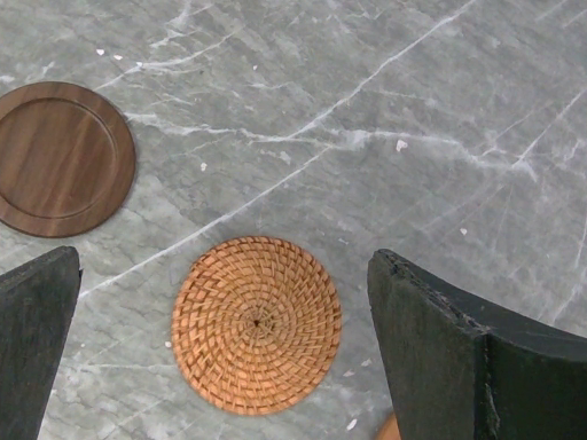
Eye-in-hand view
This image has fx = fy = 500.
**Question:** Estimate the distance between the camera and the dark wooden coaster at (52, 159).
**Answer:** 26.7 centimeters

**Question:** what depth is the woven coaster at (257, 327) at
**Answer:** 30.4 centimeters

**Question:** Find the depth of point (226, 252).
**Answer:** 30.1 centimeters

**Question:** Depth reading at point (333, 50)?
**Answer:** 34.2 centimeters

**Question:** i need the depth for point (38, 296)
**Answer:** 11.5 centimeters

